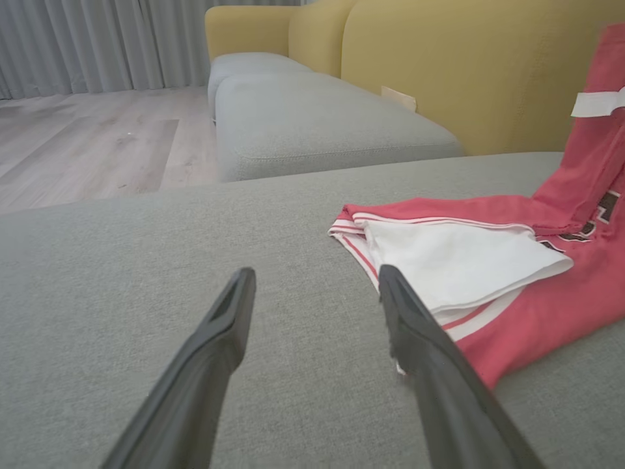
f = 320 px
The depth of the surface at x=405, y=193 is 38.0cm.
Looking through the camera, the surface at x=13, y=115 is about 237.8cm away.
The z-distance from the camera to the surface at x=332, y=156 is 66.0cm.
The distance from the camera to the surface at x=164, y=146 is 172.0cm.
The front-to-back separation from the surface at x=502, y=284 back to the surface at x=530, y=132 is 45.8cm.
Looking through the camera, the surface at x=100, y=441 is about 15.8cm away.
